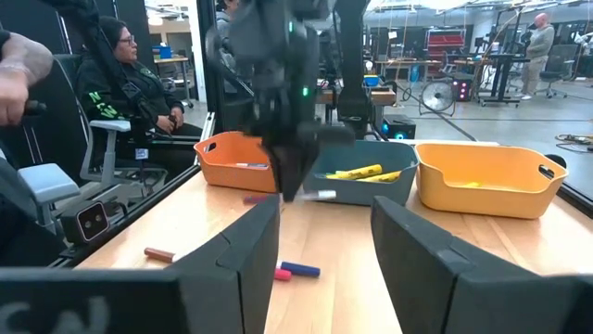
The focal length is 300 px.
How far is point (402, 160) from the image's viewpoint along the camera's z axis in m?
0.576

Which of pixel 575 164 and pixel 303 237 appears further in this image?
pixel 575 164

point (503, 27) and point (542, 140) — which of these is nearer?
point (542, 140)

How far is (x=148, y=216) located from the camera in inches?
19.75

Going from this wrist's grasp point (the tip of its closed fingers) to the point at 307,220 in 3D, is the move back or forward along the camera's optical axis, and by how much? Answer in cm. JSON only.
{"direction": "forward", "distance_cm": 37.6}

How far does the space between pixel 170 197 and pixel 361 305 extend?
16.00 inches

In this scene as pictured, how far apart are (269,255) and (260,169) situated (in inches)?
18.60

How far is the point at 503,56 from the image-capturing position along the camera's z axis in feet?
12.222

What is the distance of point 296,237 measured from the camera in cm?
44.3

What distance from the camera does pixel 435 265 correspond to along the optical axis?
0.212ft

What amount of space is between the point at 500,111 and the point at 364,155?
412.0 cm

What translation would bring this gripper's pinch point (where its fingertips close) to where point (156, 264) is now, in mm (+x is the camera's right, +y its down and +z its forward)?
(-194, 106, 276)

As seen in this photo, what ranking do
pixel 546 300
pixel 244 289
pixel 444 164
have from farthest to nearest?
pixel 444 164 > pixel 244 289 > pixel 546 300

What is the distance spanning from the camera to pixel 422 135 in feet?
9.968

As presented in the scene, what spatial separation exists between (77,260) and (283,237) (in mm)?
274

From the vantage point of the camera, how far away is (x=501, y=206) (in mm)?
475

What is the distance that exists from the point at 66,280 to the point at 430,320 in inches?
2.73

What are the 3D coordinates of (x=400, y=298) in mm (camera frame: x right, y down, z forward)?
(28, 36, 82)

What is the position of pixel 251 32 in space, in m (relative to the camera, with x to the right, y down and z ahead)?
(-0.045, -0.131, 0.291)

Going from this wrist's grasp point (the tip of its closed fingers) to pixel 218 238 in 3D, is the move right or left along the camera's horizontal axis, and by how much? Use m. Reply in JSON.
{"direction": "left", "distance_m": 0.030}

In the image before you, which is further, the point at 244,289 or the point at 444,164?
the point at 444,164

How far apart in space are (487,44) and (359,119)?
3.960 metres

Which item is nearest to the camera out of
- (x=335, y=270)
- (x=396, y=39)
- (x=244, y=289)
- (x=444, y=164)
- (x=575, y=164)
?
(x=244, y=289)

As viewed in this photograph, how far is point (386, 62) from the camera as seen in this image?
11.870 ft

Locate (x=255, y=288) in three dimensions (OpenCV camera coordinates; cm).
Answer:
(-1.0, 2.9, 7.2)

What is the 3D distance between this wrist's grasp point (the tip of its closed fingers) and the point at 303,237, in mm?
343

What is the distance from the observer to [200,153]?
0.587m
